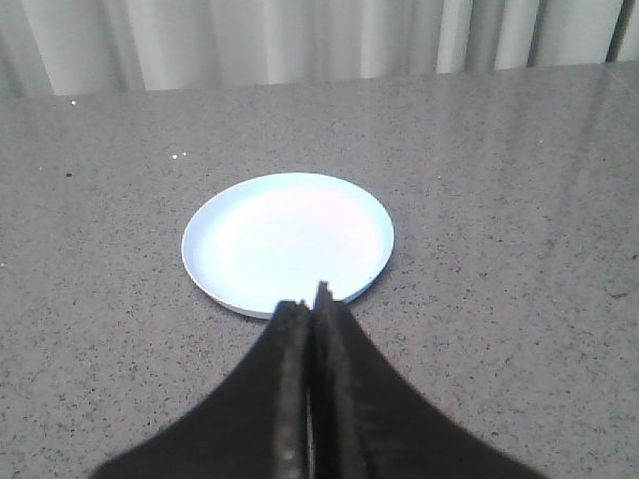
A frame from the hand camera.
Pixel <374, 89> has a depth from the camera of 707 millimetres.
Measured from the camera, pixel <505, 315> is 406 millimetres away.
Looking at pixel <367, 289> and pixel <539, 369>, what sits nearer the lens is pixel <539, 369>.
